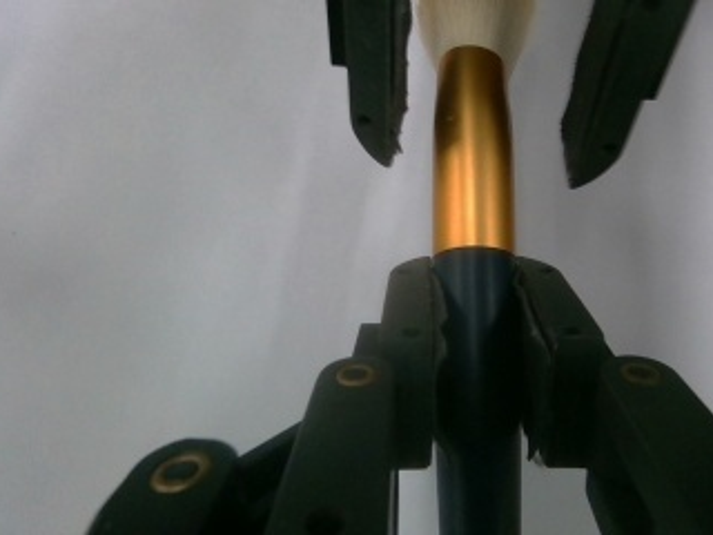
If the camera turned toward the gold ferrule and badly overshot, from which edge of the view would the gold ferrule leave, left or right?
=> left
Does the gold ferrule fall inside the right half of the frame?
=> yes
